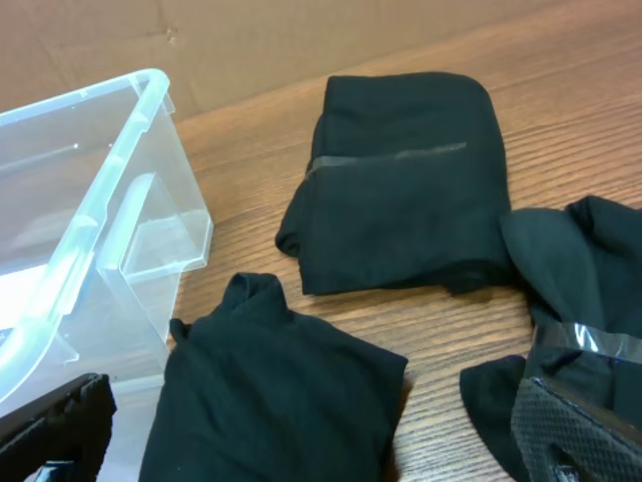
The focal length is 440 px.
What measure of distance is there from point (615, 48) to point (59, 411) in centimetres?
55.3

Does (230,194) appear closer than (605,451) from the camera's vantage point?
No

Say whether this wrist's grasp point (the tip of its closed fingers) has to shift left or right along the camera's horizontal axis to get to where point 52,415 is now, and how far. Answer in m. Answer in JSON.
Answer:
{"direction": "left", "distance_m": 0.044}

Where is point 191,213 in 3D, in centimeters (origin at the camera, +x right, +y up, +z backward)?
(-10.7, 2.3, -35.9)

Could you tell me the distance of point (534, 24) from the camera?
0.53 meters

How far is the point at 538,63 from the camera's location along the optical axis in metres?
0.46

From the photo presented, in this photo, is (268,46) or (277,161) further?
(268,46)

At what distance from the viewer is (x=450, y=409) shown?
0.23m

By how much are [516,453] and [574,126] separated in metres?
0.29

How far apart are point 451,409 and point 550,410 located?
0.16 metres

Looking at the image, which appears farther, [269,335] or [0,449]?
[269,335]

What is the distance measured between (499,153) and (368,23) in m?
0.34

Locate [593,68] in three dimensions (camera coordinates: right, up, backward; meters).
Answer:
(0.267, 0.169, -0.426)

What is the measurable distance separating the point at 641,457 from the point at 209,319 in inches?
8.55

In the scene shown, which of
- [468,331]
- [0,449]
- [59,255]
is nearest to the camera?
[0,449]

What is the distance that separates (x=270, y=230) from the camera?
0.37 metres

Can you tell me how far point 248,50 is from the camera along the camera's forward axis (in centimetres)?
56.3

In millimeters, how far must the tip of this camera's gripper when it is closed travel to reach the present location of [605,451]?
54

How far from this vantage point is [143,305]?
255 millimetres

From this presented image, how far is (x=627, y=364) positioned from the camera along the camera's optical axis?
187 millimetres

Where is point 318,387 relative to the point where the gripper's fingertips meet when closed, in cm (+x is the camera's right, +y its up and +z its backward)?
(0.1, -3.7, -11.6)

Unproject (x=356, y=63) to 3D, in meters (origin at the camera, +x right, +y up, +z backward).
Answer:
(0.048, 0.244, -0.597)

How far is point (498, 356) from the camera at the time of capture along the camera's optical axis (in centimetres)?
24.1

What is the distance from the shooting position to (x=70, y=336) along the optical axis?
171mm

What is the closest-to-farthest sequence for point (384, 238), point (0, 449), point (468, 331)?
point (0, 449)
point (468, 331)
point (384, 238)

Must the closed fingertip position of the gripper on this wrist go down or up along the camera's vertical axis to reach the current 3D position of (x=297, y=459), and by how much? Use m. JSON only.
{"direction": "down", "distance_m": 0.059}

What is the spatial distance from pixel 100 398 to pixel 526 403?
0.09m
